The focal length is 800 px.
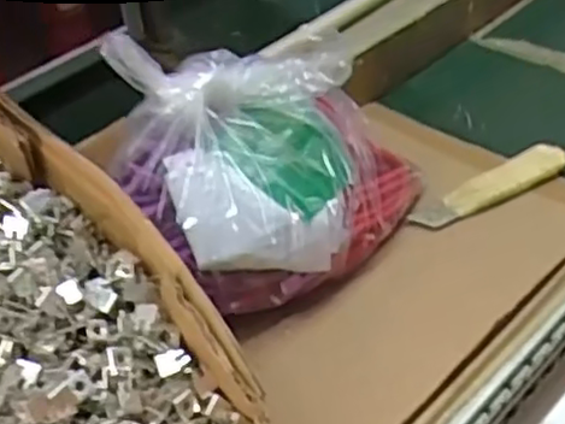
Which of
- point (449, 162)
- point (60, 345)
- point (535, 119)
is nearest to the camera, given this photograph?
point (60, 345)

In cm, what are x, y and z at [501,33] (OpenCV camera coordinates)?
(18.0, -14.7, 66.6)

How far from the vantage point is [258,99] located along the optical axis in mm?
421

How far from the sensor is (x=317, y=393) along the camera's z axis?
0.385m

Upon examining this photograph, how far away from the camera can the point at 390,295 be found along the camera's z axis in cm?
43.6

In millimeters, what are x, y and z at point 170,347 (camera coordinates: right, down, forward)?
(-48, 57, 338)

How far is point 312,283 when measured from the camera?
0.426 meters

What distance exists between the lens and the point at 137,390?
0.323 m

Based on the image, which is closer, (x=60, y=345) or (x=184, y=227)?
(x=60, y=345)

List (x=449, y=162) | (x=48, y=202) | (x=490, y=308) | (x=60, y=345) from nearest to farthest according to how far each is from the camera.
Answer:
(x=60, y=345), (x=48, y=202), (x=490, y=308), (x=449, y=162)

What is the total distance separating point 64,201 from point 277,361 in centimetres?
13.2

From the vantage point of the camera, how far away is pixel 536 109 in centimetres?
60.9

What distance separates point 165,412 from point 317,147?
0.166 meters

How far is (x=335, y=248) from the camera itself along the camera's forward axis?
16.37 inches

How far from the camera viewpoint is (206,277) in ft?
1.274

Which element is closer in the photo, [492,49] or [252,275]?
[252,275]

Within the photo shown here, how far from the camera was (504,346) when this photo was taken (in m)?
0.401

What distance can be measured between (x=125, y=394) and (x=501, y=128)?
0.404 m

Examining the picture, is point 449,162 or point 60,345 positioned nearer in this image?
point 60,345

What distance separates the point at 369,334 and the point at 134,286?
0.431 ft

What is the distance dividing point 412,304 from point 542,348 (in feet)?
0.226

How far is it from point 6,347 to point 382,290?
0.205m

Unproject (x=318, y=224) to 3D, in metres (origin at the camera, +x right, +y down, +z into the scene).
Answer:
(0.018, 0.006, 0.402)
